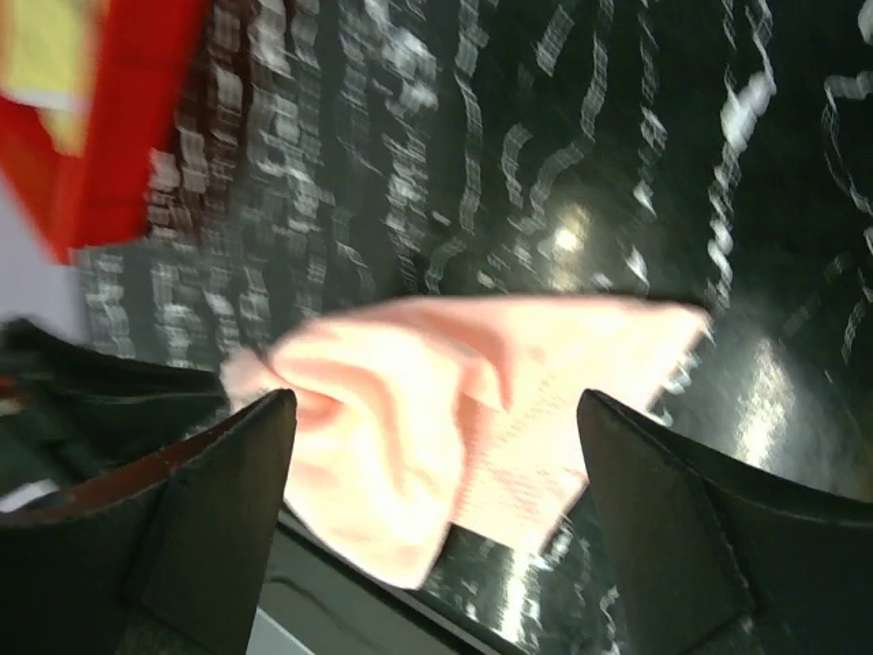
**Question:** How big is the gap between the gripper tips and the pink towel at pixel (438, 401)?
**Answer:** about 0.195 metres

